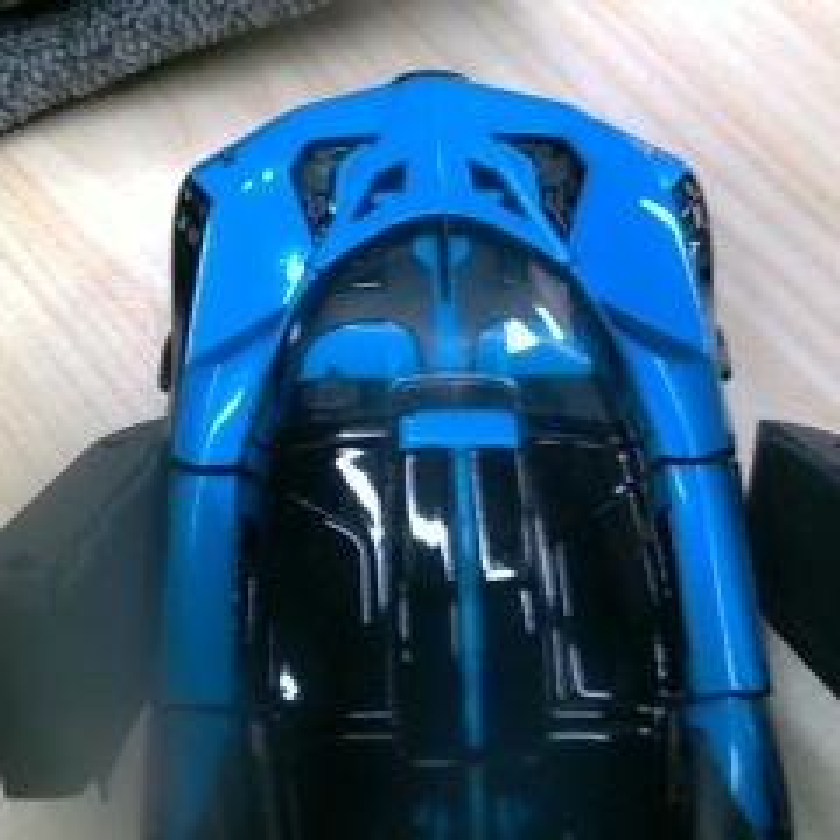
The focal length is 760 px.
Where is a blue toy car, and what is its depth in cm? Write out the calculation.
Location: (463, 659)
Endpoints: (173, 455), (733, 455)
Span in the image = 733 - 173 = 560 px
True span ~ 5.6 cm
Distance = focal length * true span / span in the image = 760 * 5.6 / 560 = 7.6 cm
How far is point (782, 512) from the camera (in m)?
0.083
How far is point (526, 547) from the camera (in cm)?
7.2
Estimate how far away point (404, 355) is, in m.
0.079
